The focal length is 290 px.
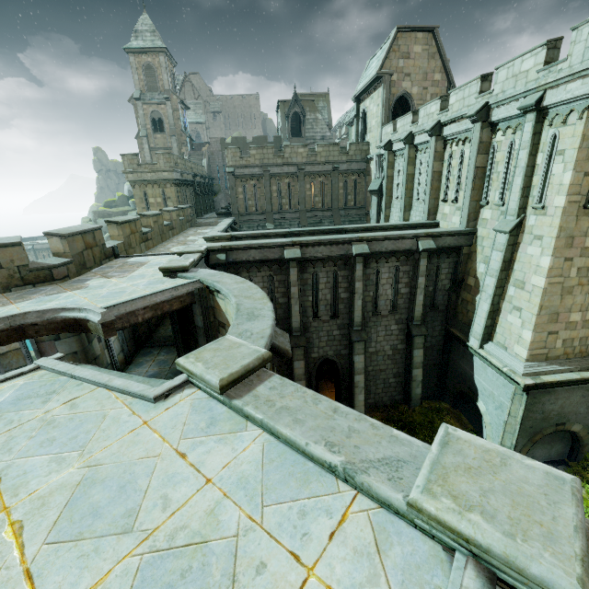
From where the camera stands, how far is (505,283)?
1272 cm

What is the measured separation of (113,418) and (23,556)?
143cm

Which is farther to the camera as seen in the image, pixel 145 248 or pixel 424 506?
pixel 145 248

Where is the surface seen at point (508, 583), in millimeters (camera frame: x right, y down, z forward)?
(1380, 1861, 1899)

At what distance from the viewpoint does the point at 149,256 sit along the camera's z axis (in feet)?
42.2

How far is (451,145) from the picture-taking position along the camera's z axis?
1587cm

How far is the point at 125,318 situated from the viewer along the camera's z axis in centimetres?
727

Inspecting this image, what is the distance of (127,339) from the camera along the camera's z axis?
1314 centimetres

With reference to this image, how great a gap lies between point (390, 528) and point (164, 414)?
2692mm

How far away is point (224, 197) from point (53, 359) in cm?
4438

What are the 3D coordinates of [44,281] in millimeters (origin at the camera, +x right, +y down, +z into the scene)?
(-7769, -415, 9156)

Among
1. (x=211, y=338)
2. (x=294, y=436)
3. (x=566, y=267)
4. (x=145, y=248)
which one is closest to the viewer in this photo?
(x=294, y=436)

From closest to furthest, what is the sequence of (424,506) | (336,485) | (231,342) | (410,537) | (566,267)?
(424,506) < (410,537) < (336,485) < (231,342) < (566,267)

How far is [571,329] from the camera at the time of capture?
38.2 feet

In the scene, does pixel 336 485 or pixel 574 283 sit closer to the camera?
pixel 336 485

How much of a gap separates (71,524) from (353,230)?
16.6 meters

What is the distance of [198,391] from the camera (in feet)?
13.0

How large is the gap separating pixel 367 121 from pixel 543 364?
24320mm

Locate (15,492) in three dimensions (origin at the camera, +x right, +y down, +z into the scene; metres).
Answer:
(-2.57, 1.83, 2.71)

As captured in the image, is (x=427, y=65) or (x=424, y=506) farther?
(x=427, y=65)

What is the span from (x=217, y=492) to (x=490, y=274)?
14.1 meters

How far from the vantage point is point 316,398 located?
3500 millimetres

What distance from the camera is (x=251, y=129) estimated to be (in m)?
75.8
